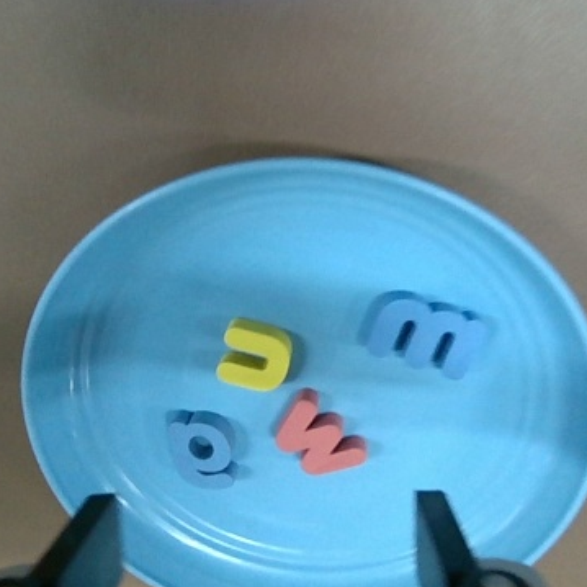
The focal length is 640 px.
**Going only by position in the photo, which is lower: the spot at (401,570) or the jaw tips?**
In the photo, the spot at (401,570) appears lower than the jaw tips.

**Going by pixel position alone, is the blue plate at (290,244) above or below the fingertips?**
The blue plate at (290,244) appears above the fingertips in the frame.

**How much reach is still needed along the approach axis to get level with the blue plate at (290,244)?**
The blue plate at (290,244): 50 mm.

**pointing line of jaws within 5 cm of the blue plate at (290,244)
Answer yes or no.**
No.

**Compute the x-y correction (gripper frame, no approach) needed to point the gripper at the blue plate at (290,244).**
It's 5 mm to the right and 66 mm up.

